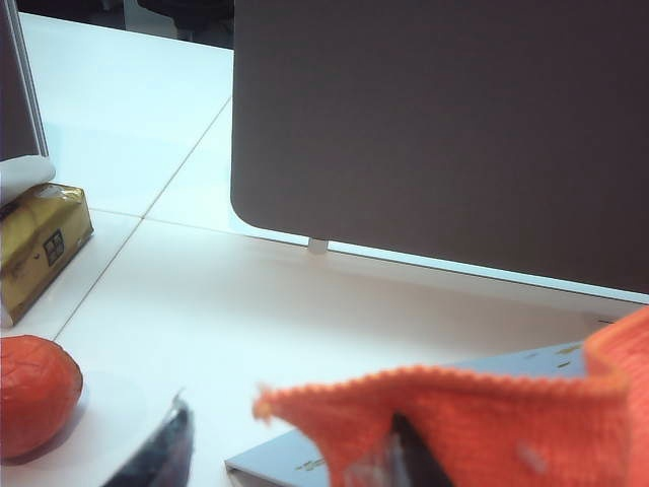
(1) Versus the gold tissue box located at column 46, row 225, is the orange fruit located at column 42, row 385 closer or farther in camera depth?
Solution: closer
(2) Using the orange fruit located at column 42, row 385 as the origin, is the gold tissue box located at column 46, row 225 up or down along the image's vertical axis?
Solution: up
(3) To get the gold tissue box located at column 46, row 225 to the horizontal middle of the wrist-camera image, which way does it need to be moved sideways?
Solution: right
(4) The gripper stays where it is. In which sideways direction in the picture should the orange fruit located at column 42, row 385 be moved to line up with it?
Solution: right
